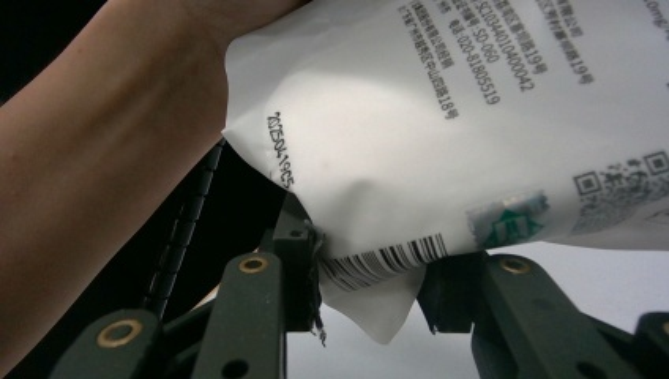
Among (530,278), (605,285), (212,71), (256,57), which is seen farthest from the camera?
(605,285)

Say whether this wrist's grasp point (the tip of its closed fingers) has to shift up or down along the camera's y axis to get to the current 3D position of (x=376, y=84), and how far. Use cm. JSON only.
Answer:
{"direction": "up", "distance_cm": 3.7}

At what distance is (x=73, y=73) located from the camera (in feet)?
0.43

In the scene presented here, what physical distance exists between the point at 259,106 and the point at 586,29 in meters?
0.09

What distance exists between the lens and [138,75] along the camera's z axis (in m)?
0.13

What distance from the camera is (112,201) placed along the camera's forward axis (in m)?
0.15

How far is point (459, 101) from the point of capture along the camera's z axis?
0.09m

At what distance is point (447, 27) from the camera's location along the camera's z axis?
0.314ft

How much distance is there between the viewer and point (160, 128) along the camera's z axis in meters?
0.14

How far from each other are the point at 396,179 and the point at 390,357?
160 millimetres

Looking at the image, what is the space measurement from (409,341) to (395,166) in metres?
0.16

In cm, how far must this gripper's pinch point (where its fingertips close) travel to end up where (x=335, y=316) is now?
17.8

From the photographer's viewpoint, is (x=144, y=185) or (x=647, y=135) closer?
(x=647, y=135)

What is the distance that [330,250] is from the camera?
0.268 feet

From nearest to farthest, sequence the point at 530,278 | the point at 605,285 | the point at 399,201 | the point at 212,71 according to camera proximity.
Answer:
1. the point at 530,278
2. the point at 399,201
3. the point at 212,71
4. the point at 605,285

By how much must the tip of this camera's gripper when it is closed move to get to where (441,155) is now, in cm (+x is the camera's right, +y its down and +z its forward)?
(1.9, -1.5, -2.3)

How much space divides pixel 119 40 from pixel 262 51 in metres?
0.06

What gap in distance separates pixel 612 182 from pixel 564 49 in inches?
1.37

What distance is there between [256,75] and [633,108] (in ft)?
0.34

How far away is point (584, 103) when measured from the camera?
82 mm

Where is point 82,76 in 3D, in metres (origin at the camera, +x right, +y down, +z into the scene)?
(-0.096, -0.043, 0.131)

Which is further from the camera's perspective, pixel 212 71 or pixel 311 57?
pixel 212 71

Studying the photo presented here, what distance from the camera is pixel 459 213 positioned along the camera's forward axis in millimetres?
87

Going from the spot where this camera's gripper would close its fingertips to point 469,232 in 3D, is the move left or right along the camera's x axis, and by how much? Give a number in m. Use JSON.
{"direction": "right", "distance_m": 0.024}

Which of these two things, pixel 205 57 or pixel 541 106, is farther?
pixel 205 57

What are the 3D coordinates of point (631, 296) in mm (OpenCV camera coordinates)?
(152, 55, 174)

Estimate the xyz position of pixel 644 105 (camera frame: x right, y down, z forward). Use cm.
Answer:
(7.1, -1.9, 7.8)
